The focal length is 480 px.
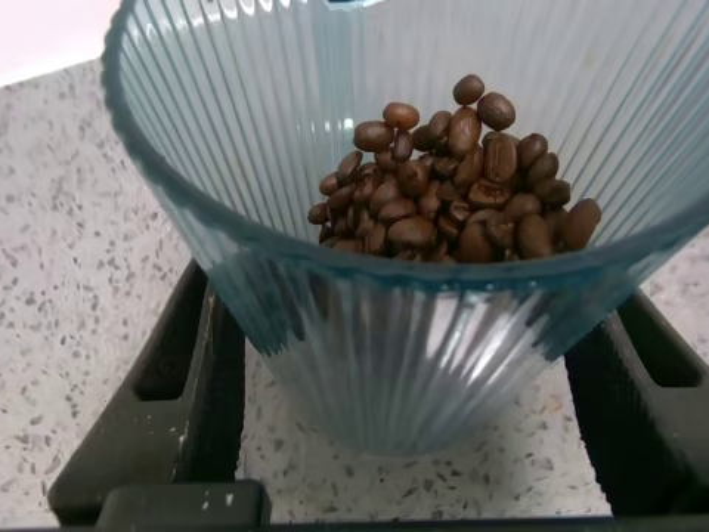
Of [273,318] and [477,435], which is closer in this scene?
[273,318]

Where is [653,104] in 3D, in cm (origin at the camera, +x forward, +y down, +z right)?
(8.2, -2.8, 5.2)

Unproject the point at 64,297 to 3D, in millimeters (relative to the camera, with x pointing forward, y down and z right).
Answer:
(181, 12, -110)

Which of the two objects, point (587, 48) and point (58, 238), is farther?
point (58, 238)

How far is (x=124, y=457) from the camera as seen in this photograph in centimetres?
6.9

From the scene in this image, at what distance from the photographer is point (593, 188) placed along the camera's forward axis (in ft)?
0.325

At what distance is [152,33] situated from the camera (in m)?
0.081

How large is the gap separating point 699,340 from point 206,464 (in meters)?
0.160

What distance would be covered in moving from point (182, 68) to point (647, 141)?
86 mm

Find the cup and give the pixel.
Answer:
[440,222]

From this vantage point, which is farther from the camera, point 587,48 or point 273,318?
point 587,48

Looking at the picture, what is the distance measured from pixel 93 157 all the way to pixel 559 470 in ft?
0.719

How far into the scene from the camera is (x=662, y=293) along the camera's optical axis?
0.164m

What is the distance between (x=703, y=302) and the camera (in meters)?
0.162

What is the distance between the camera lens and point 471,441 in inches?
5.77

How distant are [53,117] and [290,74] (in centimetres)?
16.7

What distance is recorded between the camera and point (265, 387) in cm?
15.6

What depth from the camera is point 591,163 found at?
3.89 inches
